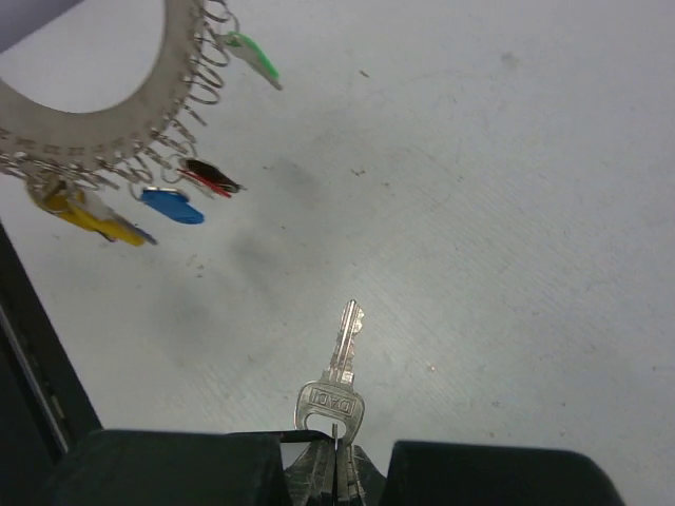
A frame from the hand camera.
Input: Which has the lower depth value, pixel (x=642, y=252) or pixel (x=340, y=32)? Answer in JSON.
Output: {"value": "pixel (x=642, y=252)"}
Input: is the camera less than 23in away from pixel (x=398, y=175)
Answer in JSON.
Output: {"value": true}
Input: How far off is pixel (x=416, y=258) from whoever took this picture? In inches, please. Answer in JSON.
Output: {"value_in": 11.3}
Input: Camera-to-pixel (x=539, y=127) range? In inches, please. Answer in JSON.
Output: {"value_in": 12.3}
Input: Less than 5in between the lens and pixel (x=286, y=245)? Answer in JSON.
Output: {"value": false}
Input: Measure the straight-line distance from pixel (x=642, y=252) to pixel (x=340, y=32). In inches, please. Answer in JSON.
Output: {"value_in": 12.6}
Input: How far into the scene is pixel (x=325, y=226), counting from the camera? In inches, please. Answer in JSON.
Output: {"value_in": 12.3}
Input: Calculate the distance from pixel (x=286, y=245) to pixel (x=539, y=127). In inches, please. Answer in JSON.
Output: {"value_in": 8.3}
